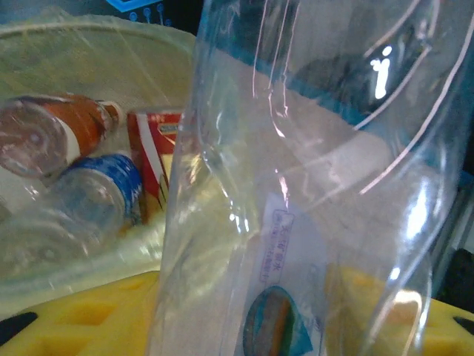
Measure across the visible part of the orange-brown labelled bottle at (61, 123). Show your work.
Actual span ≈ 5.6 cm
Edges: (61, 96), (61, 171)
Span in pixels = 171 − 96 = 75 px
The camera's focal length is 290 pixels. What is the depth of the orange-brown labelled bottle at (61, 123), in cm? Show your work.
Distance = focal length × actual span / span in pixels = 290 × 5.6 / 75 = 21.7 cm
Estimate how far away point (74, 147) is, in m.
0.210
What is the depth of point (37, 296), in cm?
13.4
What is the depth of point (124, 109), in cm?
34.6
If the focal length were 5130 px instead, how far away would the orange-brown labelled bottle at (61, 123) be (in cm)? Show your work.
Distance = focal length × actual span / span in pixels = 5130 × 5.6 / 75 = 383.0 cm
